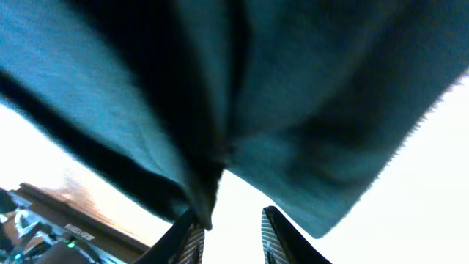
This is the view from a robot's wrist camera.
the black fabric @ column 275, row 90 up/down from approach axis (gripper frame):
up by 4.3 cm
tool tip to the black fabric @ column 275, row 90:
5.8 cm
